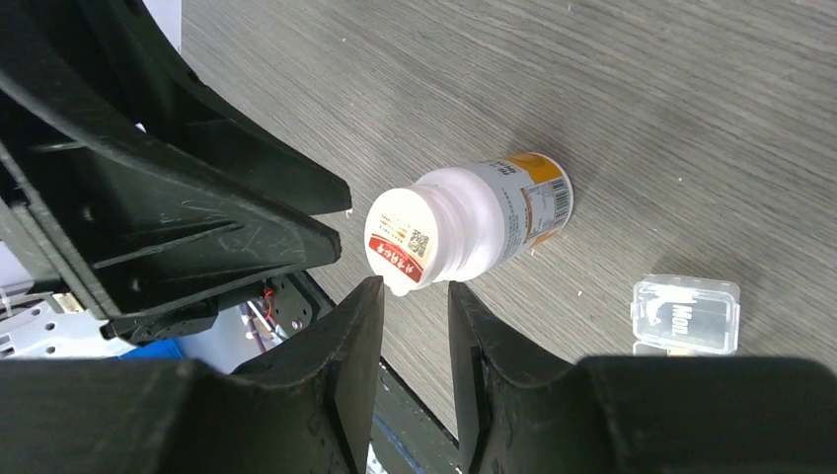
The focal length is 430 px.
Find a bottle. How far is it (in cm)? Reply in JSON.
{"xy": [451, 224], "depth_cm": 15.6}
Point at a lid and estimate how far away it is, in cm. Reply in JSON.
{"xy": [684, 308], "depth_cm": 18.1}
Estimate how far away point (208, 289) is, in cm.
15.6
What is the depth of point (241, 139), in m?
0.17
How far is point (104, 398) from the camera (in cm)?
3.2
